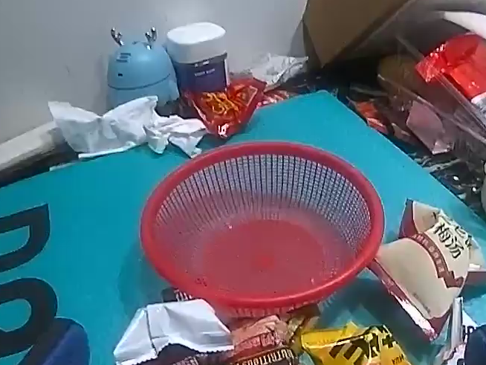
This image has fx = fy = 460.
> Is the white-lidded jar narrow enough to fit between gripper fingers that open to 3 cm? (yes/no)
No
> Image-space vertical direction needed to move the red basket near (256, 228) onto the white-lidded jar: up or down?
Up
